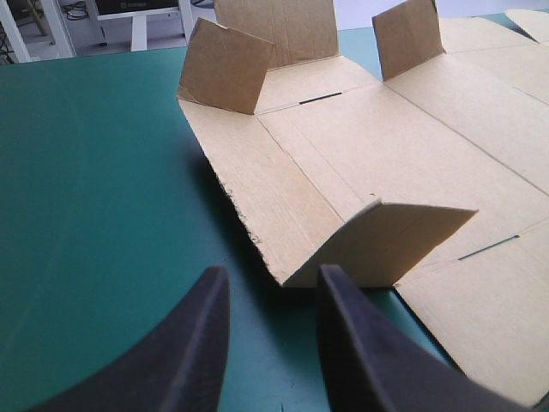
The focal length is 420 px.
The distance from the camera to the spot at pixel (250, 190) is 354 mm.
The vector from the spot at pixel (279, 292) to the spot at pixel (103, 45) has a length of 4169 mm.
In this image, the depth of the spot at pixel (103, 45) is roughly 3939 mm.
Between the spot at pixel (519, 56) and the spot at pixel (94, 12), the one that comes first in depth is the spot at pixel (519, 56).
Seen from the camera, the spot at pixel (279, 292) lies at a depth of 324 mm.
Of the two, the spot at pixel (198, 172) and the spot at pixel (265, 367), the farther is the spot at pixel (198, 172).
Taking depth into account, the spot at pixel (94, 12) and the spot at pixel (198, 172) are 4506 mm apart.
